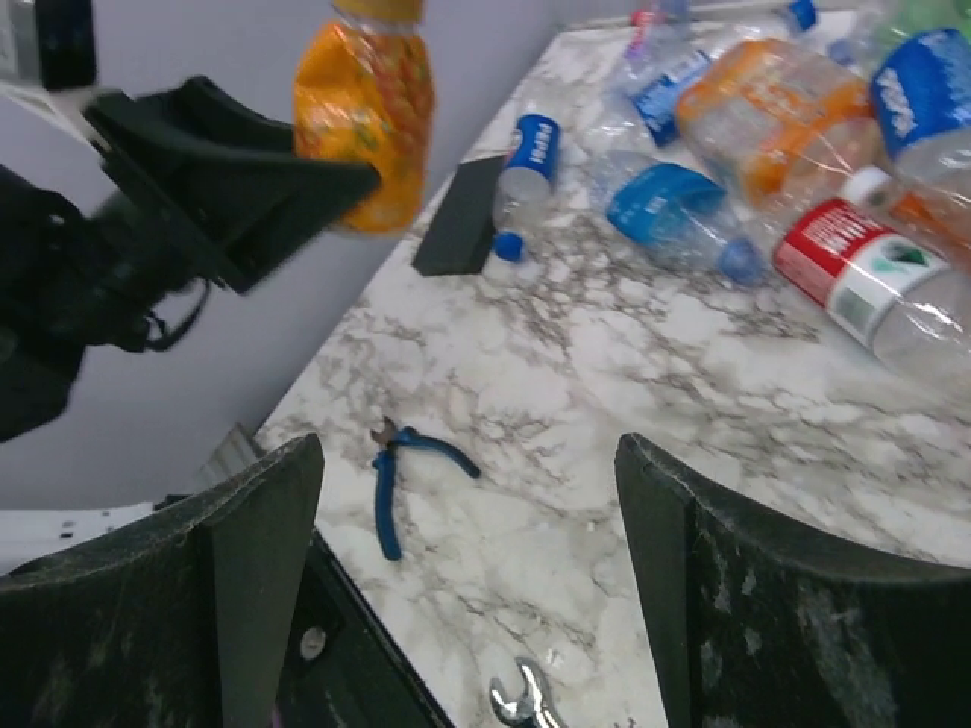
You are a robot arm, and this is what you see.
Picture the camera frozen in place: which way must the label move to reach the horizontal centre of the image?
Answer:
Left.
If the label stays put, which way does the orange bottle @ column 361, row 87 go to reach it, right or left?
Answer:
Right.
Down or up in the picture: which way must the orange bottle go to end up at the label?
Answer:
Down.
